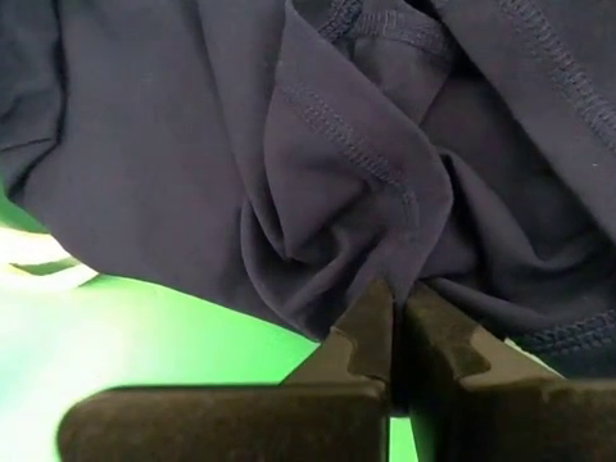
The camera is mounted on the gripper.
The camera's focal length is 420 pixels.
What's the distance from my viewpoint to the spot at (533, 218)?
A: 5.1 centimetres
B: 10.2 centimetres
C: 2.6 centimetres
B
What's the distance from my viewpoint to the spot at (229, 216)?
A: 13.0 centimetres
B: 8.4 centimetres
A
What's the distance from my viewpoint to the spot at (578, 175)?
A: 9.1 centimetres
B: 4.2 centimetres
A
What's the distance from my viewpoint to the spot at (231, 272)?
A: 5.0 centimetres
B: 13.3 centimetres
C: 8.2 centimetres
B
